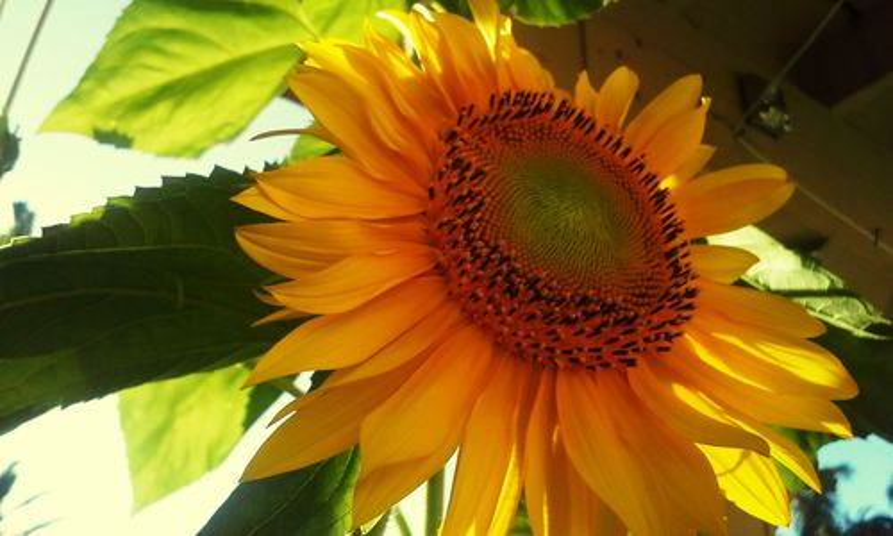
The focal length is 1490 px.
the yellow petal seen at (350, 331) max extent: 63 mm
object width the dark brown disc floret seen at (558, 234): 105 mm
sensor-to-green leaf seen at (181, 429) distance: 640 mm
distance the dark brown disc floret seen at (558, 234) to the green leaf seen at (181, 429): 212 mm
